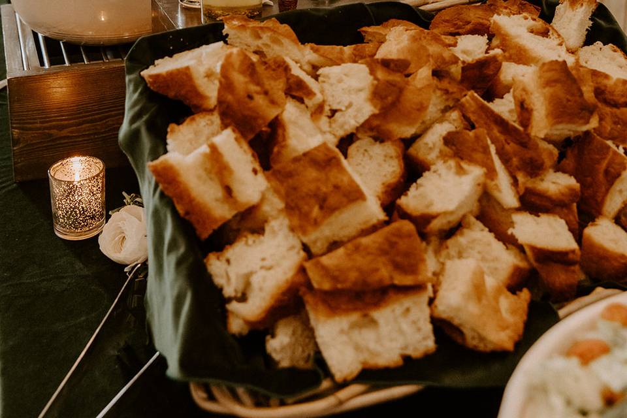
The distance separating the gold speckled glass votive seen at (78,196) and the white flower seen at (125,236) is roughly 57 millimetres.
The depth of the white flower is 570 millimetres.
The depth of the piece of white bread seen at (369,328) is 430 millimetres.
